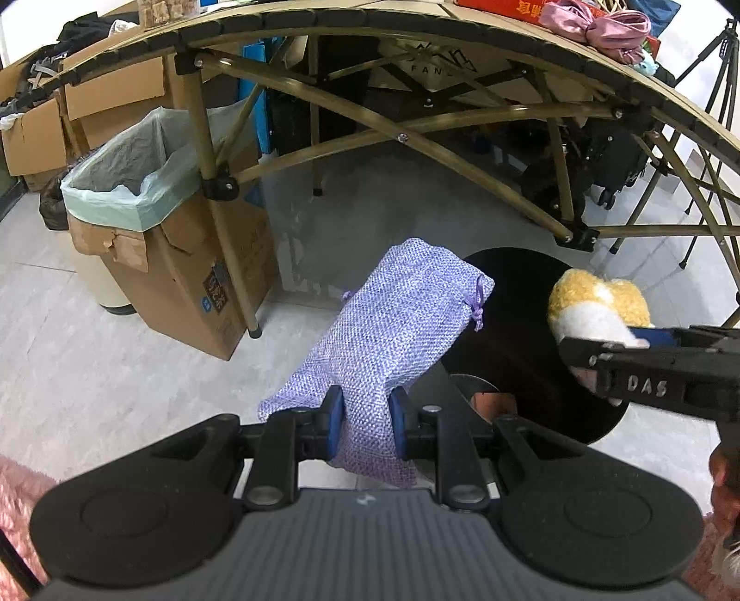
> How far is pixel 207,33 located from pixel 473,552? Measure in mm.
260
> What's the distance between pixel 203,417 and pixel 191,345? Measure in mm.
138
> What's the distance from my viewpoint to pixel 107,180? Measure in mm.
384
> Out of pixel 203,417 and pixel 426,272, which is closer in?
pixel 426,272
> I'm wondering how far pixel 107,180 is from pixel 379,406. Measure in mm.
524
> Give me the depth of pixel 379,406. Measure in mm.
131
